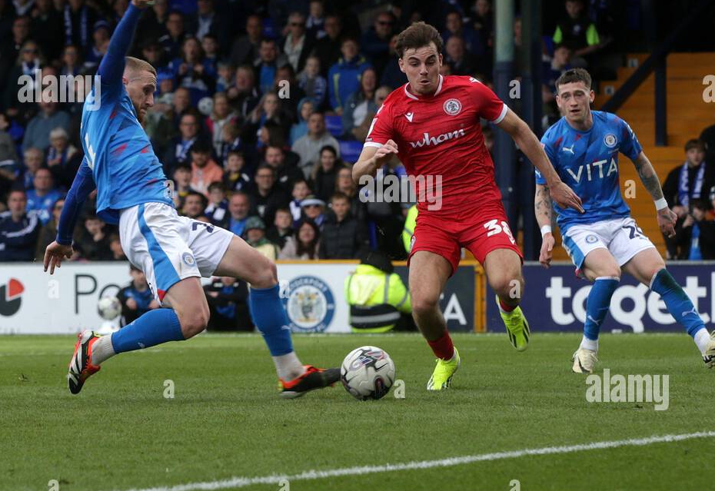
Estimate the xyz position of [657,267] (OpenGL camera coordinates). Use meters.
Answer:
(2.10, -0.15, -11.03)

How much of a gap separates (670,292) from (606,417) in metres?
3.29

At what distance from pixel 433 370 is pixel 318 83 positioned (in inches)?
394

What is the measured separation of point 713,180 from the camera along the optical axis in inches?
702

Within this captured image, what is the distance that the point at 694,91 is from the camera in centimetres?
2086

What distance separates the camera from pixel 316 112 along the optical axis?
2019cm

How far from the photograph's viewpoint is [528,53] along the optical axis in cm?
1836

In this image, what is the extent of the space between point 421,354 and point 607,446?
6.40m

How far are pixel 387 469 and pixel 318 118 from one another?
13.7 meters

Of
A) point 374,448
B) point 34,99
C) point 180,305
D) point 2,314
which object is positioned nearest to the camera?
point 374,448

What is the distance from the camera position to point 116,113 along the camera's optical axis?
8.84 m

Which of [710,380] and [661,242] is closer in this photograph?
[710,380]

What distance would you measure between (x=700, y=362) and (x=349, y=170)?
7720 mm

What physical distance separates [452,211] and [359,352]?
1220 mm

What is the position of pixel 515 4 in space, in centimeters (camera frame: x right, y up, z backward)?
(191, 290, -1906)

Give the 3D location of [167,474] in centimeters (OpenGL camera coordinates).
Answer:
(-74, -89, -620)

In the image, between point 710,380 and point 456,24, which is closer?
point 710,380

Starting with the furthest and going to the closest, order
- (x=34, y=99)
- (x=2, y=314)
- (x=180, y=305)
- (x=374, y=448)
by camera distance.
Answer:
(x=34, y=99) → (x=2, y=314) → (x=180, y=305) → (x=374, y=448)

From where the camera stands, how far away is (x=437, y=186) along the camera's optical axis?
31.6ft

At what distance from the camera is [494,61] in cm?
1819

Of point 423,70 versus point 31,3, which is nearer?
point 423,70

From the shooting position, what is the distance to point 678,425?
750 cm

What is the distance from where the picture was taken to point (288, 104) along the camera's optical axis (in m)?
20.7
